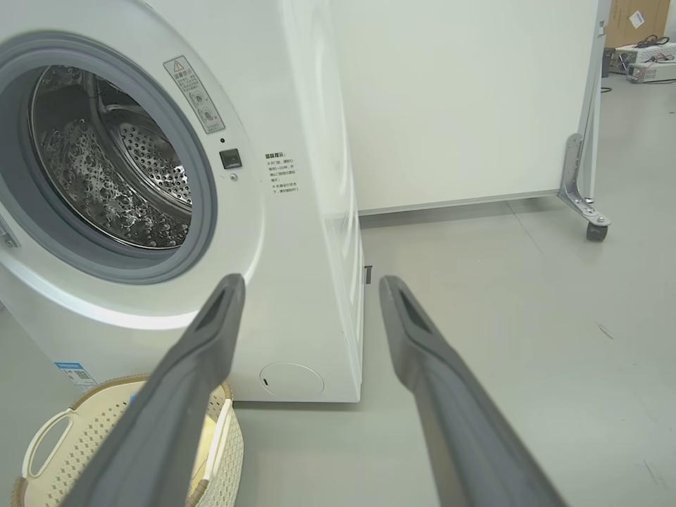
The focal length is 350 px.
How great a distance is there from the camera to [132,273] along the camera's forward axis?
0.46 m

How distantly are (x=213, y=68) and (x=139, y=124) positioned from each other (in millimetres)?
492

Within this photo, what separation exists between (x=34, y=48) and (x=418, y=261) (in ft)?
2.77

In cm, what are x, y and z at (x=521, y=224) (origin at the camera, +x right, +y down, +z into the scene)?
(49.6, -7.9, 101.0)

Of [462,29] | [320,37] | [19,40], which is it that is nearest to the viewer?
[19,40]

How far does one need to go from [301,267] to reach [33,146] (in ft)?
1.38

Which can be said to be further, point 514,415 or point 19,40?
point 514,415

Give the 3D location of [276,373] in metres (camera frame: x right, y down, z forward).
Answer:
(-0.099, 0.188, 0.537)

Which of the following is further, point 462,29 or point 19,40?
point 462,29

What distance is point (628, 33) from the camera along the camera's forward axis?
7.472 ft

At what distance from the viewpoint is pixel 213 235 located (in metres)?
0.42

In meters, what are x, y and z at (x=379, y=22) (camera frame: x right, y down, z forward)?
(0.091, -0.515, 0.775)

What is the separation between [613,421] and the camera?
53.1 cm

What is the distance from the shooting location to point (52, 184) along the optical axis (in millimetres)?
469

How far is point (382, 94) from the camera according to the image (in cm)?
86.0

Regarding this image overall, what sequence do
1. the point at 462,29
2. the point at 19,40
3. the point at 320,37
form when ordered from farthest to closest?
the point at 462,29
the point at 320,37
the point at 19,40

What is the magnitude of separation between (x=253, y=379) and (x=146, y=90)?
0.44 meters

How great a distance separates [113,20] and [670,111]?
2.12 meters

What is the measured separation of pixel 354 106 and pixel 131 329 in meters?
0.71

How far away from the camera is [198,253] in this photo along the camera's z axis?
43.3cm

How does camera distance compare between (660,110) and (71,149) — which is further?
(660,110)

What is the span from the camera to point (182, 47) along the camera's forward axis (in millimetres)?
301

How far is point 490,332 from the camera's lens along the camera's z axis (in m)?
0.70
